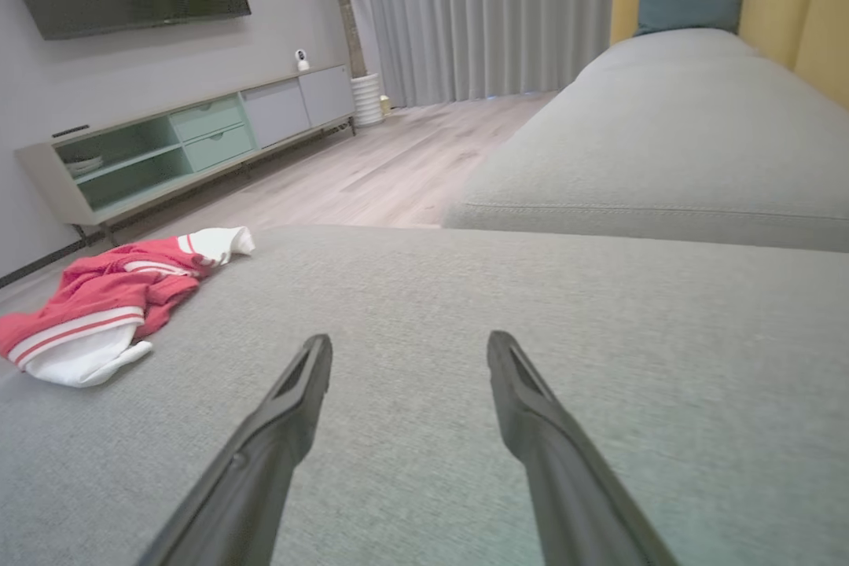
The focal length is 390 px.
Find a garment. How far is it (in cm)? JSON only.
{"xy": [105, 314], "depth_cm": 30.2}
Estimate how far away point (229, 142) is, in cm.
212.9
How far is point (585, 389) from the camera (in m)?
0.178
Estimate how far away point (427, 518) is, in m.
0.147
